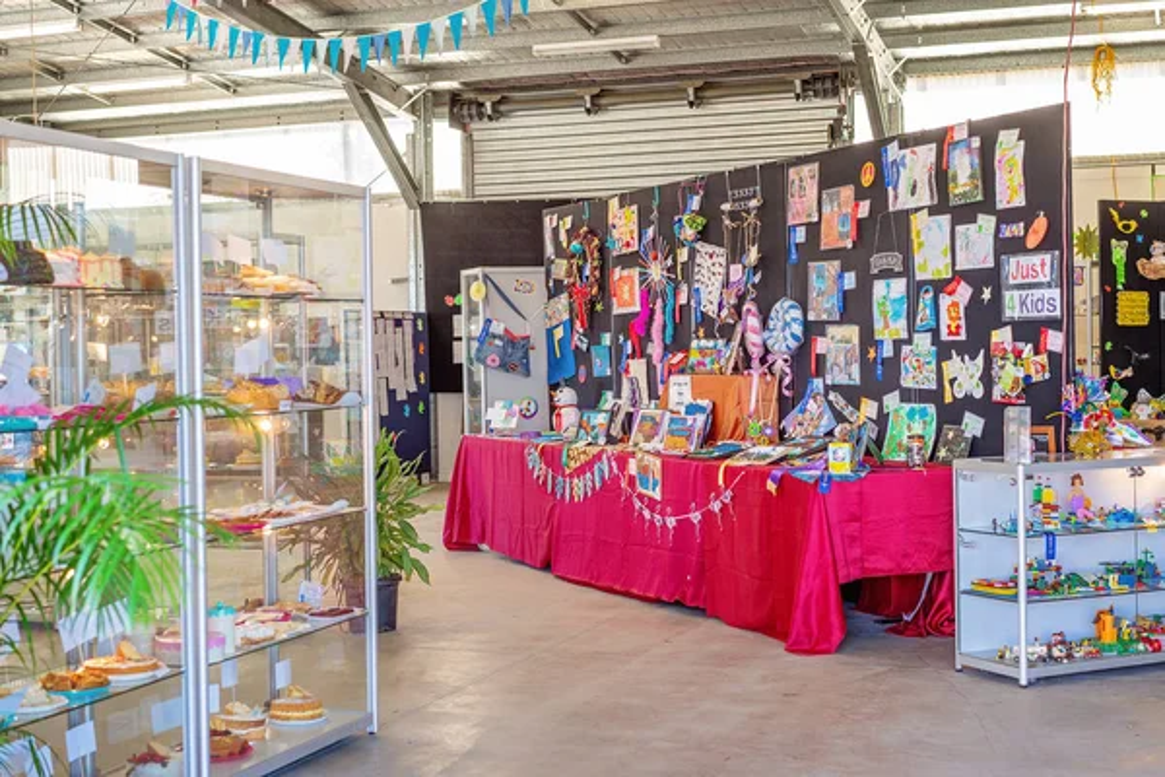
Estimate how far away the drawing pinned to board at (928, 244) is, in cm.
704.5
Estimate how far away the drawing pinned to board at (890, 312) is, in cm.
727.3
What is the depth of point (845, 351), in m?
7.551
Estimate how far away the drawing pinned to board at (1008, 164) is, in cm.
661.3
